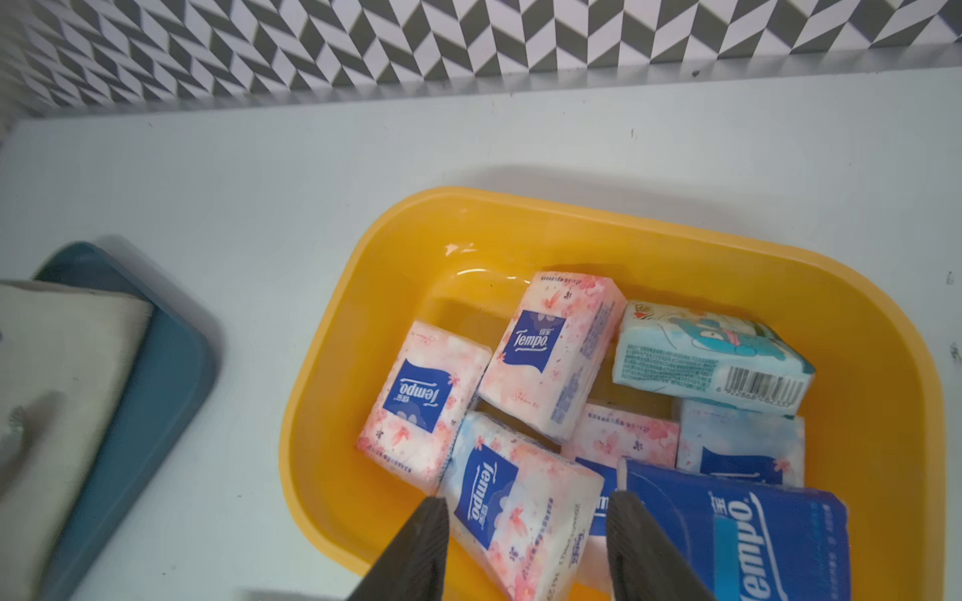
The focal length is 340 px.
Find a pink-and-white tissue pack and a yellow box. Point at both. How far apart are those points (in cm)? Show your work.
Pink-and-white tissue pack: pixel (515, 516), depth: about 13.6 cm
Yellow box: pixel (519, 224), depth: about 17.4 cm
Gap across the image: about 11.9 cm
Depth gap = 17.4 - 13.6 = 3.8 cm
Total distance = sqrt(gap across the image^2 + depth gap^2) = sqrt(11.9^2 + 3.8^2) = 12.5 cm
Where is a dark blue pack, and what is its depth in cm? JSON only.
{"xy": [739, 536], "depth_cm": 11.3}
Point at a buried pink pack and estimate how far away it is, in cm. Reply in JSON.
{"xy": [619, 438], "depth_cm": 15.5}
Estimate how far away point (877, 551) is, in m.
0.113
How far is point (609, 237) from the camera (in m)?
0.159
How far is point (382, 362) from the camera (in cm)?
20.0
